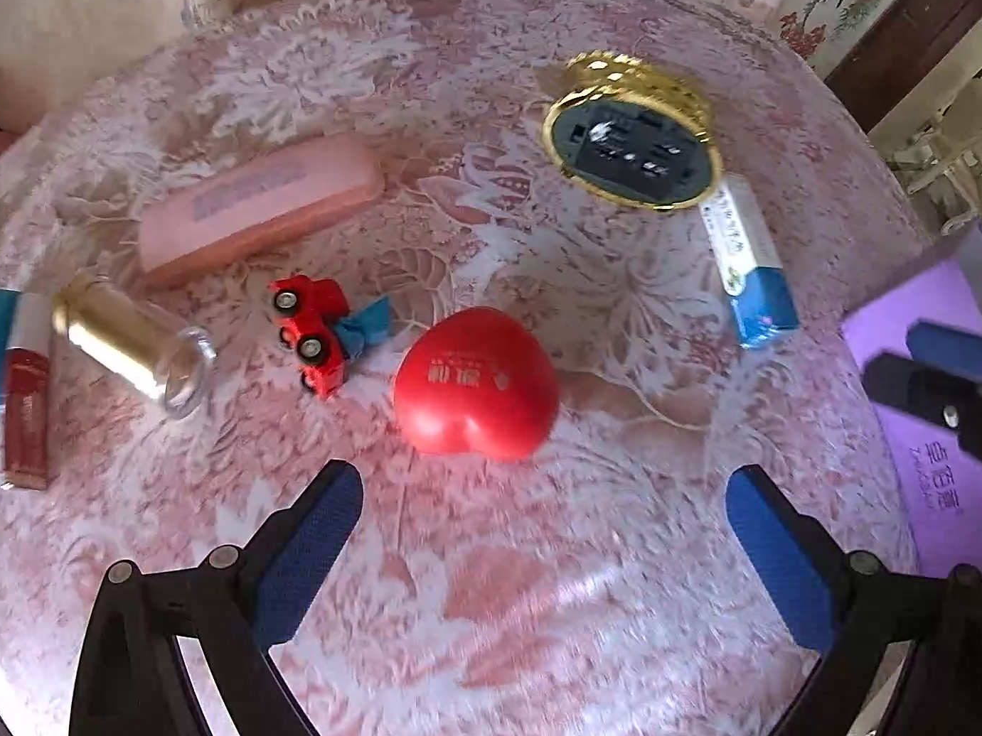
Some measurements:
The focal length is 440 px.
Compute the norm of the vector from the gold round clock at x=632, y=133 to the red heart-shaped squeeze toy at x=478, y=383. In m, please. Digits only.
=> 0.154
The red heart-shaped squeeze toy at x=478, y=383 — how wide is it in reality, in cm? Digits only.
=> 6.7
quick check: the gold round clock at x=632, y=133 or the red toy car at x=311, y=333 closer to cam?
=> red toy car
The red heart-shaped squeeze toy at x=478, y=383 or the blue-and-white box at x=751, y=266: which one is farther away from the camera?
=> blue-and-white box
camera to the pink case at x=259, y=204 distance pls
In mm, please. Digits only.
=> 178
